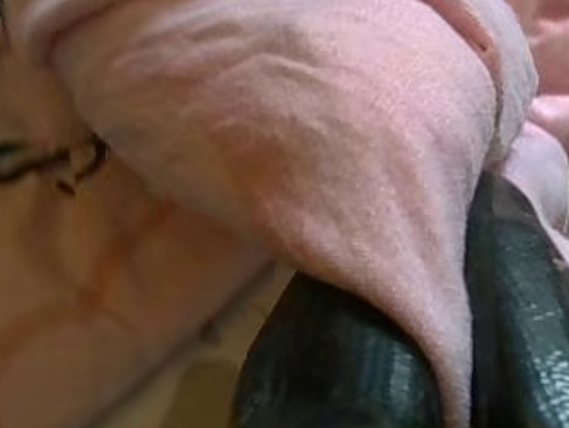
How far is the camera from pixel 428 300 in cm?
5.7

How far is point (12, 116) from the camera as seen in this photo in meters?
0.301

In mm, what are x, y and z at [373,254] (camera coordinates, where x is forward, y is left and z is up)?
(59, -8, -3)

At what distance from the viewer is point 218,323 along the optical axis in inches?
12.08

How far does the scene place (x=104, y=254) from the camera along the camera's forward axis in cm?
29.1

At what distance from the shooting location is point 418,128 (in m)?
0.065

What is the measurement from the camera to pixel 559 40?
0.748ft

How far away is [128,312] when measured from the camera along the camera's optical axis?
0.932 ft

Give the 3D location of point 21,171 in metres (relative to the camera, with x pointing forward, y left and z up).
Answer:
(0.301, 0.109, 0.019)

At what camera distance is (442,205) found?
0.204ft

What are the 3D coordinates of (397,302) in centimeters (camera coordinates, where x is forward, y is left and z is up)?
(5.7, -0.9, -0.7)

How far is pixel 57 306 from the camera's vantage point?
0.275 meters
